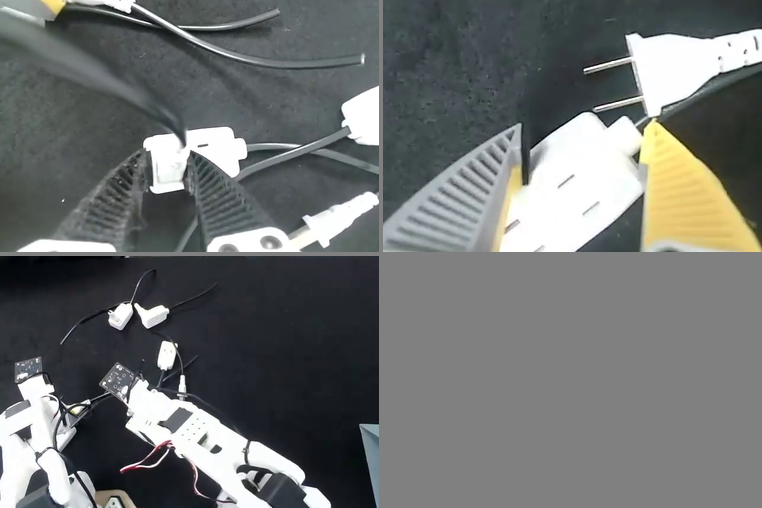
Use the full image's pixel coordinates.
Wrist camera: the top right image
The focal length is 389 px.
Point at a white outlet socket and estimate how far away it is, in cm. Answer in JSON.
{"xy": [569, 210], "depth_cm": 11.8}
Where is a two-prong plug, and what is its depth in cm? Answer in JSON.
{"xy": [671, 69], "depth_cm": 11.1}
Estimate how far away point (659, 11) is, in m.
0.119
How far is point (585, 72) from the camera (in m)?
0.125
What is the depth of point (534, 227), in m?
0.119
